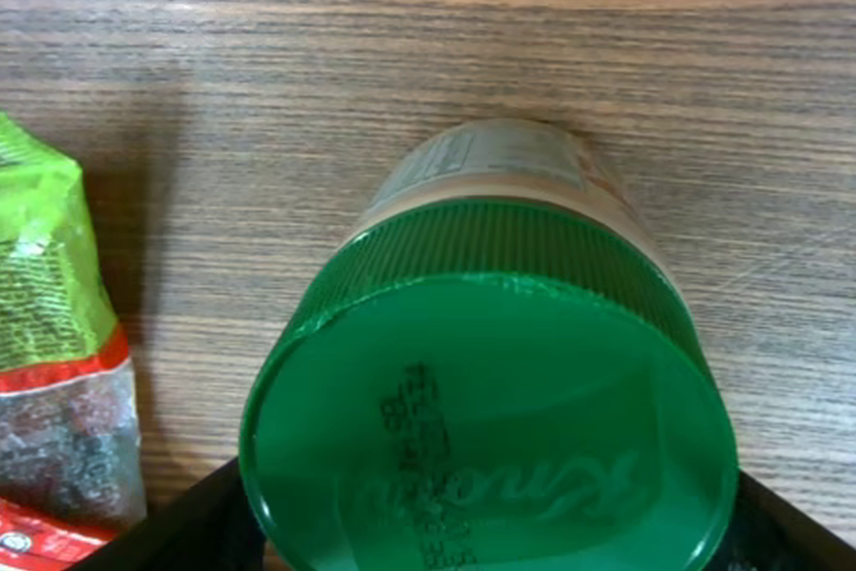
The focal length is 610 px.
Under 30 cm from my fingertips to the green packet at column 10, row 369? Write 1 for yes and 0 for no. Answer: 1
